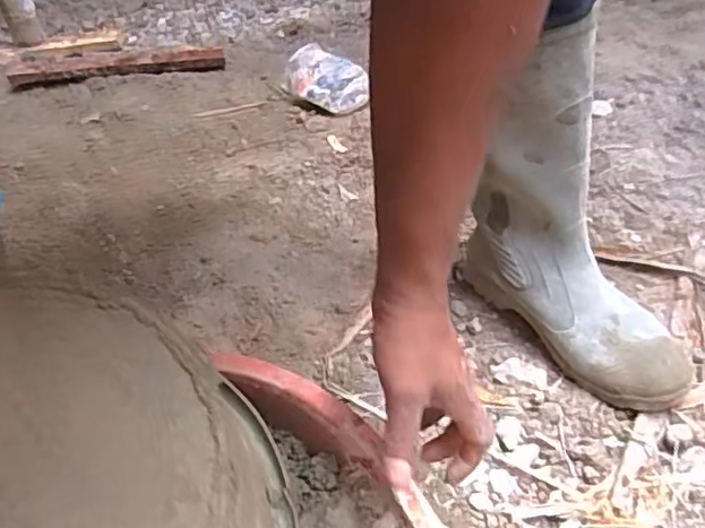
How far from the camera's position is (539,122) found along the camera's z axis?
599 mm

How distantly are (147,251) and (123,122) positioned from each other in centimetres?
40.6

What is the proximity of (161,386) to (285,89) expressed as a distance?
1.000 meters

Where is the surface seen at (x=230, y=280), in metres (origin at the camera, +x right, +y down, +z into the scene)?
(-0.145, 0.020, 0.774)

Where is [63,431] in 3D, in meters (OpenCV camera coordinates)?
(-0.120, 0.069, 0.263)

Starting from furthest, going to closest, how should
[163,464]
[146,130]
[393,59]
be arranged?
[146,130], [393,59], [163,464]

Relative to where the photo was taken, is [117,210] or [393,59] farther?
[117,210]

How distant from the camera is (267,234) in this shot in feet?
2.785

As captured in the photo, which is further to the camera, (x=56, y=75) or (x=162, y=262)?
(x=56, y=75)

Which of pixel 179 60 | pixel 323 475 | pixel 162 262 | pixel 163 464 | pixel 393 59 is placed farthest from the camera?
pixel 179 60

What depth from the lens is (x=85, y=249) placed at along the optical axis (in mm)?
825

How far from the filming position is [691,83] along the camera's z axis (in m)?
1.173

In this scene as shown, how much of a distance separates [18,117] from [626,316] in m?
1.040

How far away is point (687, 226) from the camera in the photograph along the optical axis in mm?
898

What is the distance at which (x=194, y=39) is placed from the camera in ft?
4.513

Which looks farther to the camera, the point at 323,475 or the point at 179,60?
the point at 179,60

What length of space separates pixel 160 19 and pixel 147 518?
4.500 feet

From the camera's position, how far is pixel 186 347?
30.0cm

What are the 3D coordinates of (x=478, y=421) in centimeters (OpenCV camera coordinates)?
(8.6, 11.1, 47.4)

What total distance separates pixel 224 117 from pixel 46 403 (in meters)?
0.946

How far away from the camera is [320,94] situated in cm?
112.9

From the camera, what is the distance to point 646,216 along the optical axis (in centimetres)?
91.6

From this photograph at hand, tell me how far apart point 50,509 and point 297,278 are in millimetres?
553
